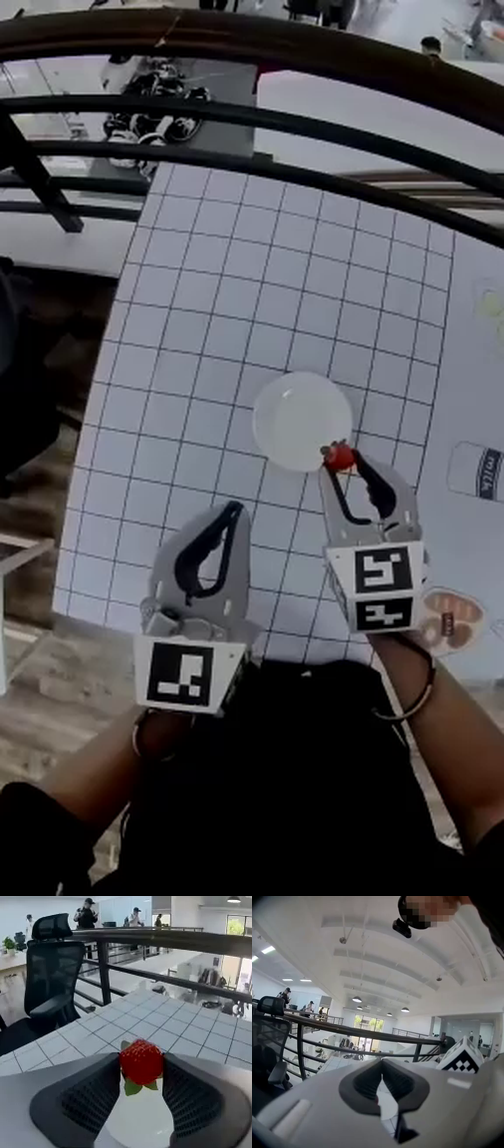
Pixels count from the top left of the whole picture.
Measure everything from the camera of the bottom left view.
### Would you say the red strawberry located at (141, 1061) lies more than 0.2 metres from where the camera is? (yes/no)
no

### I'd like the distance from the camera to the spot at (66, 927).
roughly 0.84 metres

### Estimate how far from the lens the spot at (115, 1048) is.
roughly 0.40 metres

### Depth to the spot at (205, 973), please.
roughly 6.18 metres

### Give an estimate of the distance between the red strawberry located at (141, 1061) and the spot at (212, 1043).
roughly 0.35 metres

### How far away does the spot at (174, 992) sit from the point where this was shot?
roughly 5.81 metres

